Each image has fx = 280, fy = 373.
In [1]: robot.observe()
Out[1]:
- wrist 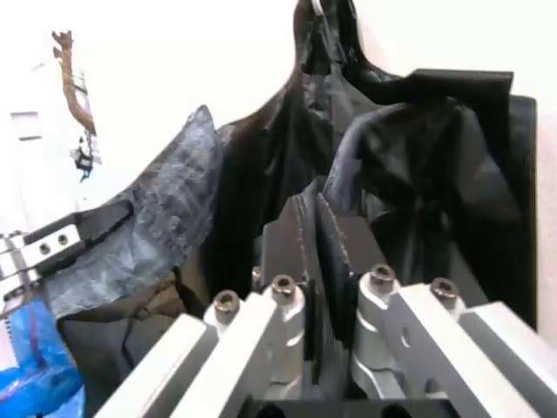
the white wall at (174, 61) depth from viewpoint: 44.1cm
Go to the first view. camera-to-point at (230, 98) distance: 39.5cm
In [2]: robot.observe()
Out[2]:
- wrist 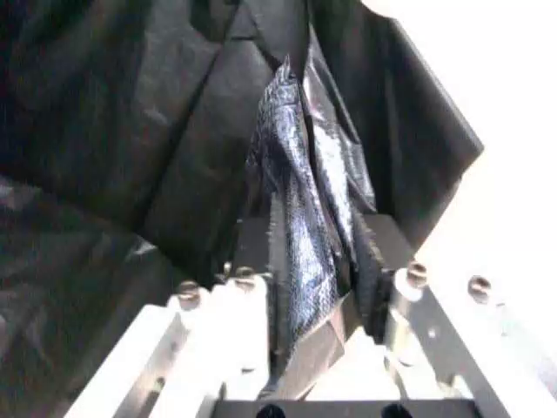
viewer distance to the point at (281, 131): 11.1cm
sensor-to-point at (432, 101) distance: 12.8cm
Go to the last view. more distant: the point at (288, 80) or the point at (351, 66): the point at (351, 66)
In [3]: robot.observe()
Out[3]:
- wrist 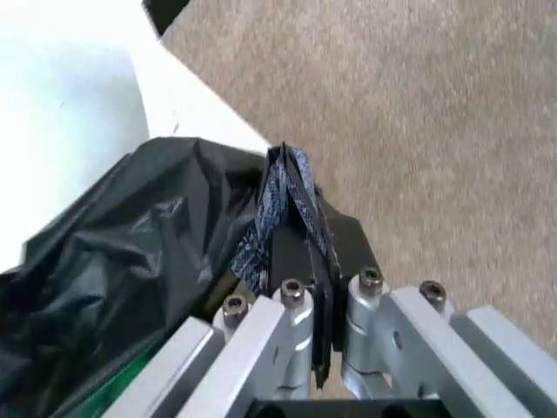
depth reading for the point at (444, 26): 29.0cm
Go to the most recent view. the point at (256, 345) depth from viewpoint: 6.7cm
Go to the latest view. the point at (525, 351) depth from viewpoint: 6.2cm
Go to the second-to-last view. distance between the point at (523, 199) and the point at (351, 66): 13.5cm
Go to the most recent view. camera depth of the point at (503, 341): 6.5cm
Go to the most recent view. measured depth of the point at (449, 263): 28.1cm
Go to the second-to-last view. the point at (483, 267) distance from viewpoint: 19.7cm
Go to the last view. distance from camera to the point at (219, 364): 6.3cm
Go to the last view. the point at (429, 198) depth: 29.0cm
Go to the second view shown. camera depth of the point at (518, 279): 19.3cm
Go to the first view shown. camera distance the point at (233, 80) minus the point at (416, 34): 12.8cm
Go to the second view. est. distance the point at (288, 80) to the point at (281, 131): 1.9cm
